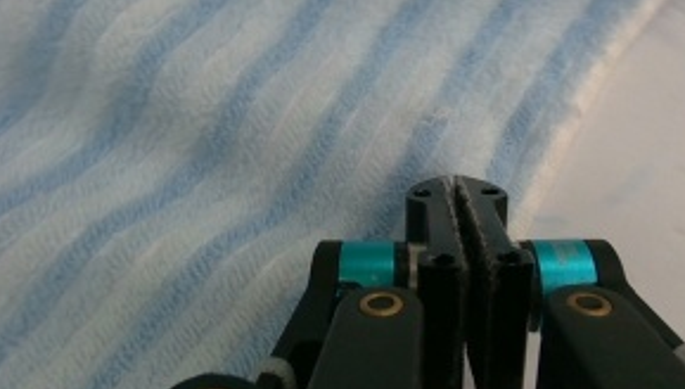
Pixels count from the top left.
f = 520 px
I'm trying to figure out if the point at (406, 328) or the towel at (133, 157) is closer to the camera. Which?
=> The point at (406, 328), I think.
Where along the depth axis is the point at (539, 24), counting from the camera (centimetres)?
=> The depth is 13.1 centimetres.
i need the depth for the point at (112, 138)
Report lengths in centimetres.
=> Looks like 11.6 centimetres.
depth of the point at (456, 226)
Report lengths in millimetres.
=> 84 millimetres from the camera.
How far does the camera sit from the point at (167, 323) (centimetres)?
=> I'd say 10.4 centimetres.
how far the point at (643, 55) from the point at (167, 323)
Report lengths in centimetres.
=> Approximately 13.3 centimetres.
